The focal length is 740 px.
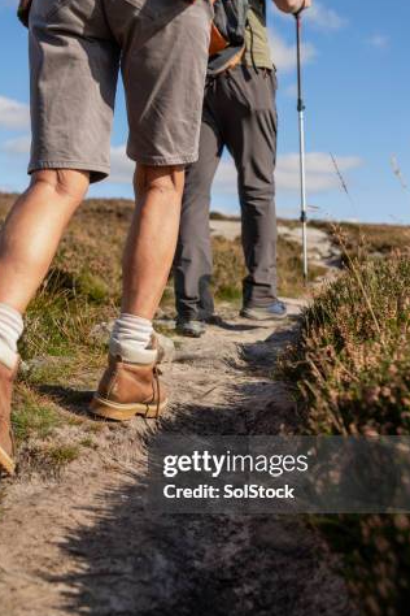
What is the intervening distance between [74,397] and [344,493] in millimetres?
1867

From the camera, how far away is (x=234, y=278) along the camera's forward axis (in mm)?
9353

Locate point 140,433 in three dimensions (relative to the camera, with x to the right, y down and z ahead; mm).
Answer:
(-299, 582, 3400)

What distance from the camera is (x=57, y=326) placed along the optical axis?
15.9 ft

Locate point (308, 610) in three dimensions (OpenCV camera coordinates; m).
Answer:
(0.31, 0.90, 2.15)

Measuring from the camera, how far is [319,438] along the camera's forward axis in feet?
7.89

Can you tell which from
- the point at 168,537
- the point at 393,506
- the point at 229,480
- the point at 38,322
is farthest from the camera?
the point at 38,322

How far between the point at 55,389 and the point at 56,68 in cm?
162

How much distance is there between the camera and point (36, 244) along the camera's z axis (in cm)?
288

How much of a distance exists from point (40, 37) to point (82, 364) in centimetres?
193

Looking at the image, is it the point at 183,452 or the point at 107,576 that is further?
the point at 183,452

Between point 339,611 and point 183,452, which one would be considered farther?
point 183,452

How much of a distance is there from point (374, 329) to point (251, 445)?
780 mm

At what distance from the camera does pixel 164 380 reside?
166 inches

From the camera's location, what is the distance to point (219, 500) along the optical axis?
2.91 m

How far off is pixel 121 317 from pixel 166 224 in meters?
0.47

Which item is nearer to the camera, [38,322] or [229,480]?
[229,480]

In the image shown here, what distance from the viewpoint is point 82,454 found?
3.15 m

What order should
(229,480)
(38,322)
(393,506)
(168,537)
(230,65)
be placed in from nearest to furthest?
(393,506)
(168,537)
(229,480)
(38,322)
(230,65)

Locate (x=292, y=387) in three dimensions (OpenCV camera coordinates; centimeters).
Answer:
(43, 39, 360)

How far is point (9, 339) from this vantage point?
281 centimetres

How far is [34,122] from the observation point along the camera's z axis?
3040 millimetres

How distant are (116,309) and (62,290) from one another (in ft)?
1.86
